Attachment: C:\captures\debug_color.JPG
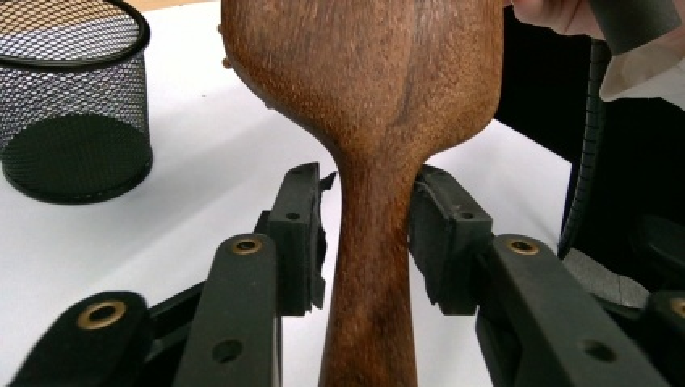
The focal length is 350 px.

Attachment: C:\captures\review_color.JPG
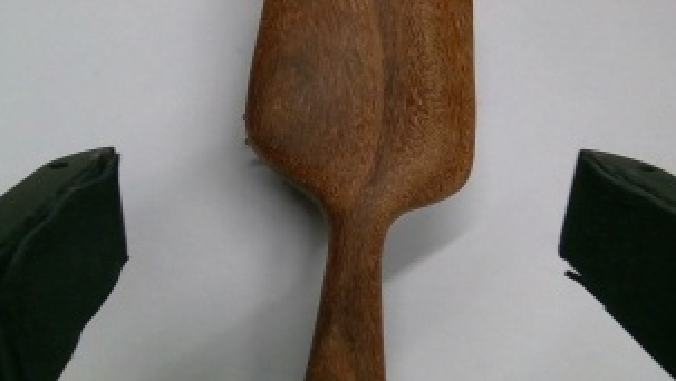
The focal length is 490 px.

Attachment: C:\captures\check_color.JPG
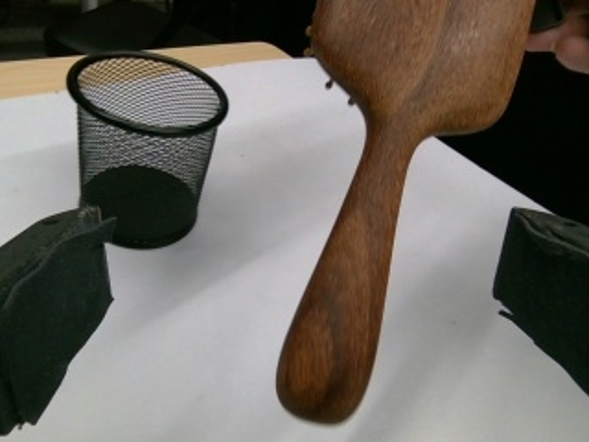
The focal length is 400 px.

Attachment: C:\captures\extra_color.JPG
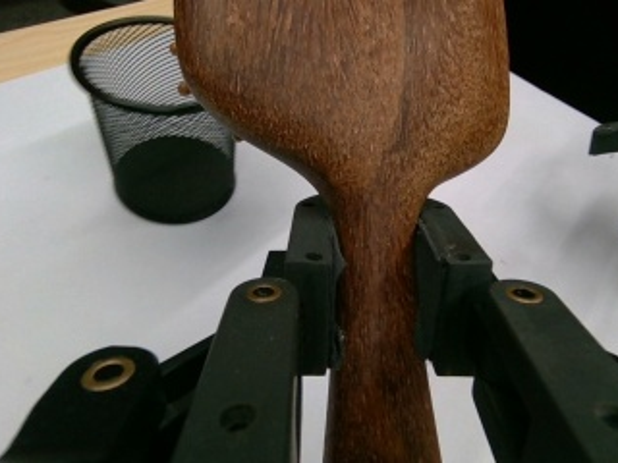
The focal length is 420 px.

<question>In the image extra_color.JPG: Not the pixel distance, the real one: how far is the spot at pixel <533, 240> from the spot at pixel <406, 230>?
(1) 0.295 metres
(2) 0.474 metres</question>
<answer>(1)</answer>
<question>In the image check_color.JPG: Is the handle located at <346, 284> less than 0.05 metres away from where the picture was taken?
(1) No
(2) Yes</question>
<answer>(1)</answer>
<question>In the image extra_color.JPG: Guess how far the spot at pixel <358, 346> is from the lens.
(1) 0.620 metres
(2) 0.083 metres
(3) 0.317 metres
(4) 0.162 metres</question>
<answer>(2)</answer>
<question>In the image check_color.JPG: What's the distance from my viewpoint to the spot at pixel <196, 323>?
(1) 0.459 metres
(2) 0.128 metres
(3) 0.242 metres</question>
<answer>(3)</answer>
